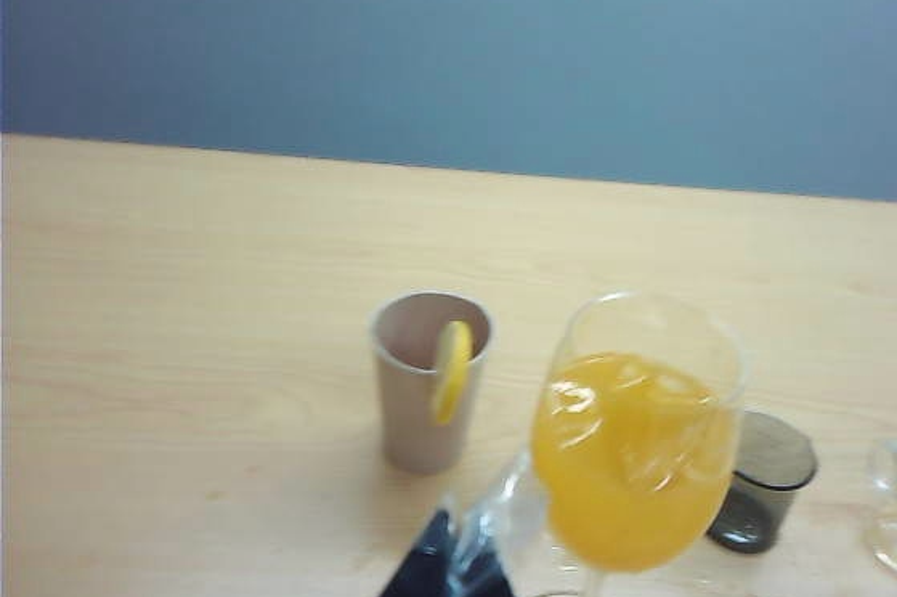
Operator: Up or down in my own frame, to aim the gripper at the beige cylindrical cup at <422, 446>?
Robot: down
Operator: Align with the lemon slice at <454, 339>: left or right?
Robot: left
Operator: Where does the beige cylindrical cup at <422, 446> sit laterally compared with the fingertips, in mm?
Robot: left: 55
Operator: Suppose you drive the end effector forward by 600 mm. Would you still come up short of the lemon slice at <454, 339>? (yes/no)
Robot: no
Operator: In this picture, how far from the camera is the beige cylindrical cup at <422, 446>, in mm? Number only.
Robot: 428
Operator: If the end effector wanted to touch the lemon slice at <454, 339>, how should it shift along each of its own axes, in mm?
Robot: left: 30, down: 142 and forward: 239
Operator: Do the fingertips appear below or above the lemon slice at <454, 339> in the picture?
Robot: below
